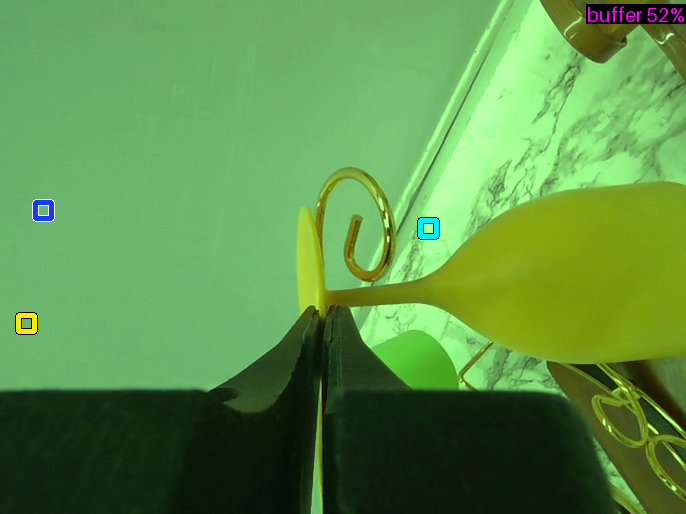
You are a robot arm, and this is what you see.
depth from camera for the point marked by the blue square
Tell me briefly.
About 369 millimeters from the camera.
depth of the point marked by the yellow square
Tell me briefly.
About 436 millimeters from the camera.
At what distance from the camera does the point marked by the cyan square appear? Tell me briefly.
Somewhere near 528 millimeters.
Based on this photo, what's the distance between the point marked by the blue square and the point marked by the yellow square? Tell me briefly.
Close to 146 millimeters.
